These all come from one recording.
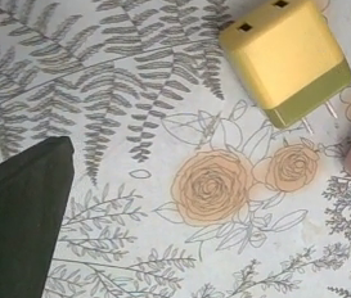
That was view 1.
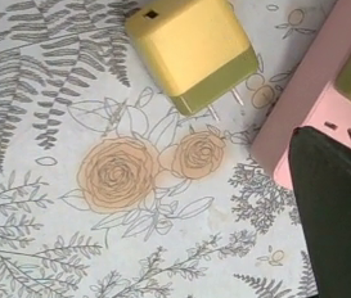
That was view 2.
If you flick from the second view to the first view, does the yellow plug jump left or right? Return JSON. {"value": "right"}
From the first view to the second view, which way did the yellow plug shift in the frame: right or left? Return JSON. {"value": "left"}
